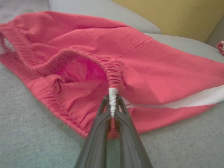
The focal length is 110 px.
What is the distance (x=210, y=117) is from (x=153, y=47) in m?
0.137

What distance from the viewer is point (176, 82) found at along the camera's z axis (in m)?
0.172

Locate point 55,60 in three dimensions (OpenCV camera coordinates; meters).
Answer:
(-0.060, -0.025, 0.122)

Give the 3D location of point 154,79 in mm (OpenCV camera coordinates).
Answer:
(63, -6, 169)

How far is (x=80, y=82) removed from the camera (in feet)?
0.411

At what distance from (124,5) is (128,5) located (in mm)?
65

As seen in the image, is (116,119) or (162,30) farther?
(162,30)

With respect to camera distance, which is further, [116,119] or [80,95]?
[80,95]

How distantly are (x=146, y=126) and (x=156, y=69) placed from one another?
0.096 meters

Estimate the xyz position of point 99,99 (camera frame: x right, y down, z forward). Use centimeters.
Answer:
(-1.3, 1.6, 11.9)

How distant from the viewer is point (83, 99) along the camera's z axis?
4.62 inches

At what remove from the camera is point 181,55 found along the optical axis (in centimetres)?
22.4

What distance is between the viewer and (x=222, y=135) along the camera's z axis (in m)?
0.131

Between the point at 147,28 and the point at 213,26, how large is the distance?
0.448 meters

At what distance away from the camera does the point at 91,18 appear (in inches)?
7.80

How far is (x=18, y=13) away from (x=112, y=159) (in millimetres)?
2129

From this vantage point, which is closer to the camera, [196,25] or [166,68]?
[166,68]

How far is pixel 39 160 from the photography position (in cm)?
7.9

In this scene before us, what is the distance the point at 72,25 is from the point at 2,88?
0.448ft

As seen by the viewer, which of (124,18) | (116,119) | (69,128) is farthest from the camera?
(124,18)

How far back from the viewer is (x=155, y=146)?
105 mm

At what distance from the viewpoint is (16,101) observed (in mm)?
108

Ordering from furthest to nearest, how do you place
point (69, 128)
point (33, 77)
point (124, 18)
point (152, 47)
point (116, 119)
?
point (124, 18), point (152, 47), point (33, 77), point (69, 128), point (116, 119)
